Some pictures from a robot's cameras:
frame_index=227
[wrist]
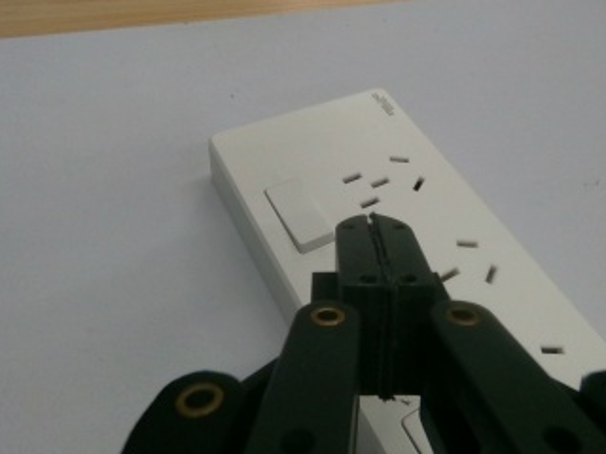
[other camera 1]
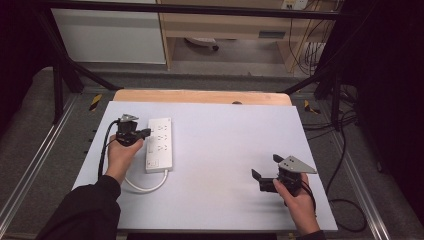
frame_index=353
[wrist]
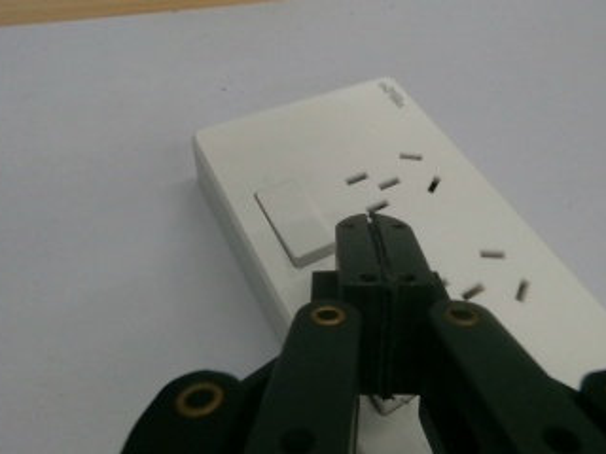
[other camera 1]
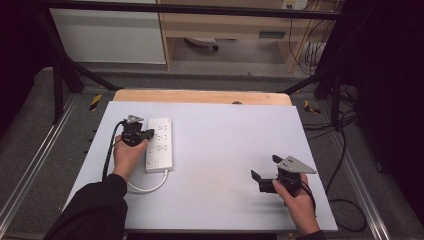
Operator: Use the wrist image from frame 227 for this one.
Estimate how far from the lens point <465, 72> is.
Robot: about 243 millimeters
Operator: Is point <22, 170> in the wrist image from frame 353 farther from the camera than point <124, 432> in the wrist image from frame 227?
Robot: yep
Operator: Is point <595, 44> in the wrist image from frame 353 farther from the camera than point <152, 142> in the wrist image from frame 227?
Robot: yep
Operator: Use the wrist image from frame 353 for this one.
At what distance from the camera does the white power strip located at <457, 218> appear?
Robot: about 131 millimeters
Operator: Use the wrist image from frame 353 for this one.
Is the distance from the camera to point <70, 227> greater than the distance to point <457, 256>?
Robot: yep
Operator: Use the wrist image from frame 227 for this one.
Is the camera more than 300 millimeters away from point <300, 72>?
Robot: nope
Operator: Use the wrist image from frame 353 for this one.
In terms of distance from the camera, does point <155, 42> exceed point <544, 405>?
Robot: yep
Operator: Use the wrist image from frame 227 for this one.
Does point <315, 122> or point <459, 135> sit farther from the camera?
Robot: point <459, 135>
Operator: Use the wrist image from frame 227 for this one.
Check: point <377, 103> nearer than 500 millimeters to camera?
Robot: yep
